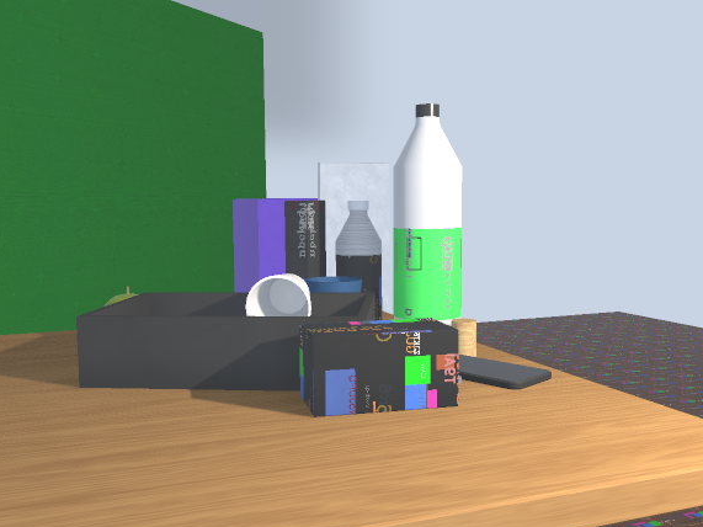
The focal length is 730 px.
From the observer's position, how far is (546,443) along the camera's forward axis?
0.57 meters

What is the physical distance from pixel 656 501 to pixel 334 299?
1.587ft

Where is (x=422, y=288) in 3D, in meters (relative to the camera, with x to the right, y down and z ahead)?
(0.089, 0.032, 0.911)

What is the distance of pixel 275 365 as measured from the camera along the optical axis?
731mm

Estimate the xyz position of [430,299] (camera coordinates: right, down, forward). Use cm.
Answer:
(9.8, 4.5, 91.1)

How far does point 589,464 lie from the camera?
526 mm

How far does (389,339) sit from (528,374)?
191mm

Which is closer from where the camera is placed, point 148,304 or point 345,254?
point 148,304

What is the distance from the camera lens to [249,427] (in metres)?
0.61

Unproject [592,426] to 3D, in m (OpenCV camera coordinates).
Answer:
(0.202, 0.137, 0.614)

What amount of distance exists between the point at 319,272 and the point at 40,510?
2.095 feet

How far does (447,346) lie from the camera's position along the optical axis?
667 millimetres

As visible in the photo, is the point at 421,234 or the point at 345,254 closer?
the point at 421,234

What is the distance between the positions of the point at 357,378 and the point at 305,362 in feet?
0.18

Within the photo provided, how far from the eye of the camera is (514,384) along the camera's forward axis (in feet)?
2.40

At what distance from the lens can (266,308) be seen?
0.87 m

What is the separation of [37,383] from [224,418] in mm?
256

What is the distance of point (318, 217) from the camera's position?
1046 millimetres

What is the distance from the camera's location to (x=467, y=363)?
32.03 inches

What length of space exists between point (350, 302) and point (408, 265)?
0.09 m
